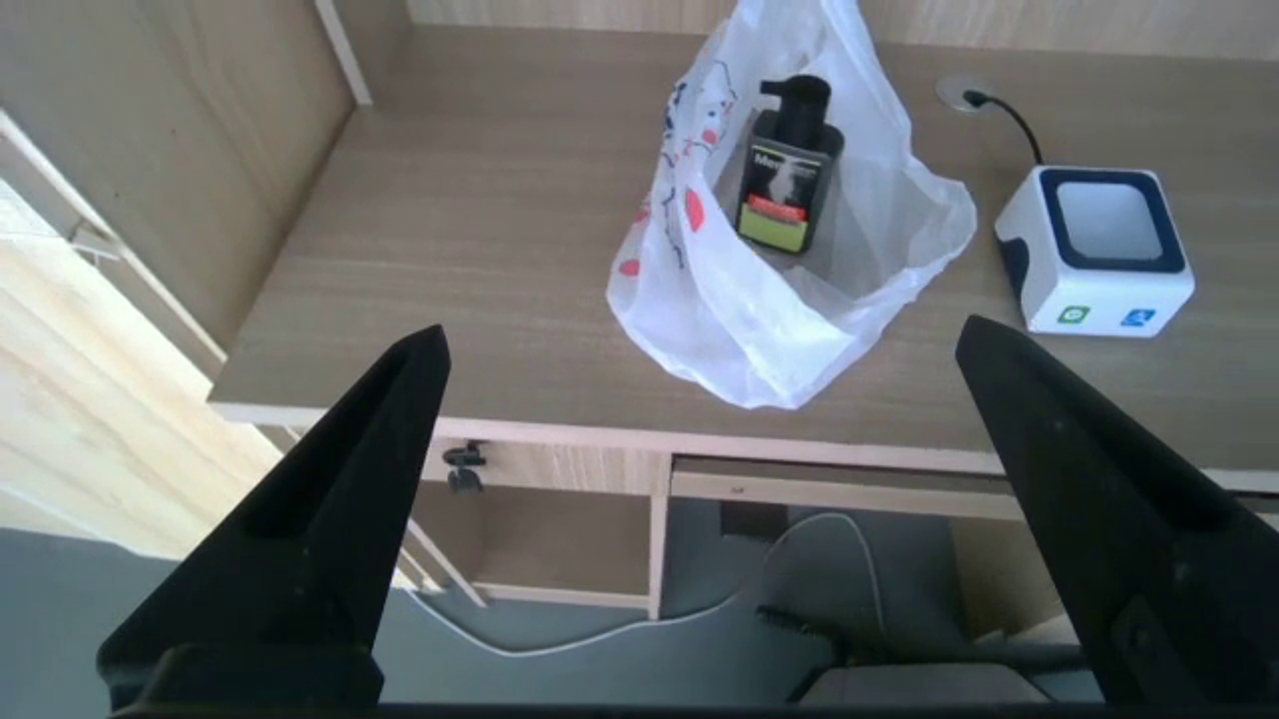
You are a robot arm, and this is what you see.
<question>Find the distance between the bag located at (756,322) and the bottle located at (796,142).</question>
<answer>approximately 0.136 metres</answer>
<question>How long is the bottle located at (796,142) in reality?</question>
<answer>approximately 0.131 metres</answer>
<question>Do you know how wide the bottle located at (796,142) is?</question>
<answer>approximately 0.058 metres</answer>
